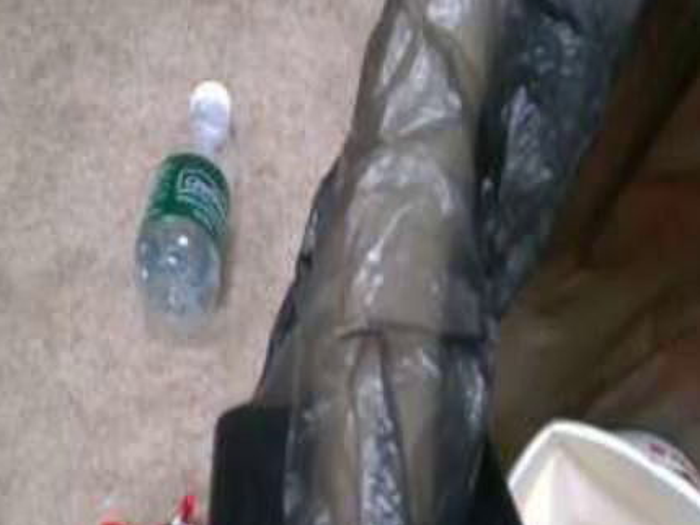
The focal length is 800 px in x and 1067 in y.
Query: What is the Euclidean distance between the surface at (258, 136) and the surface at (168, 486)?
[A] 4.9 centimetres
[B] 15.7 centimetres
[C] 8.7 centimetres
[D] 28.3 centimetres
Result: [D] 28.3 centimetres
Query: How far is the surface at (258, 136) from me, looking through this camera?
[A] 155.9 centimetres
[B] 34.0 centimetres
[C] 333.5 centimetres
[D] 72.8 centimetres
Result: [D] 72.8 centimetres
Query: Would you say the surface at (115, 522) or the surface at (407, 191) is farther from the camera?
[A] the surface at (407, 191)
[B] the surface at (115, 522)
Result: [B] the surface at (115, 522)
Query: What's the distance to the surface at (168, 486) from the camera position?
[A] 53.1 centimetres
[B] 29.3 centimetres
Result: [A] 53.1 centimetres
